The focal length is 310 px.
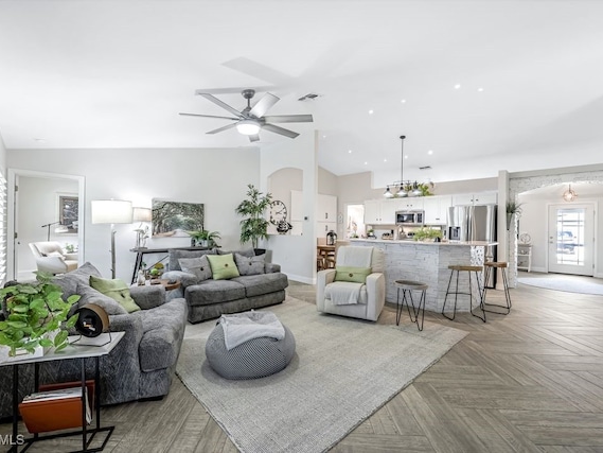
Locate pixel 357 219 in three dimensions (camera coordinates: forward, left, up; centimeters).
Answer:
(977, -174, 23)

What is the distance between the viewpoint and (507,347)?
338cm

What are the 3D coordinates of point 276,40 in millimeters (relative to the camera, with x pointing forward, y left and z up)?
(2816, 235, 1687)

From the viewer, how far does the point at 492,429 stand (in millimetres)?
2011

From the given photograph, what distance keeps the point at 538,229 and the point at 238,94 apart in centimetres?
930

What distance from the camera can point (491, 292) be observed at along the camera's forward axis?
6312mm

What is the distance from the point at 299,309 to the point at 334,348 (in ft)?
4.94

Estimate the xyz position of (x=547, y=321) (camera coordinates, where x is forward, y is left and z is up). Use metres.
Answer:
(4.34, -3.33, -1.30)

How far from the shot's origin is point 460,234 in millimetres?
6994

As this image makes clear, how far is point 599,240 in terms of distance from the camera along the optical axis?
317 inches

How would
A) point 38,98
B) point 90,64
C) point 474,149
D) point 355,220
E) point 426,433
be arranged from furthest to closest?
point 355,220 → point 474,149 → point 38,98 → point 90,64 → point 426,433

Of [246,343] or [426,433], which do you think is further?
[246,343]

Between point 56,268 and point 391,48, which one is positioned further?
point 56,268

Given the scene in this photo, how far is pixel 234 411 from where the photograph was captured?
2090 mm

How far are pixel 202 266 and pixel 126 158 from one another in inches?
118

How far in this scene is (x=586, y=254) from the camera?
832cm

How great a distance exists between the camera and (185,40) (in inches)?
103

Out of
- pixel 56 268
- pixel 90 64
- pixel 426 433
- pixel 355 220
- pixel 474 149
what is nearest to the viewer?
pixel 426 433

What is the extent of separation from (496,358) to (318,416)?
2.06 m

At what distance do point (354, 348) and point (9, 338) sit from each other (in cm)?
271

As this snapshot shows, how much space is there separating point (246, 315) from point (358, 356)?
1153 mm

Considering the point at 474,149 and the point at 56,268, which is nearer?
the point at 56,268

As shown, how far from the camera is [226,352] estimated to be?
2.48m
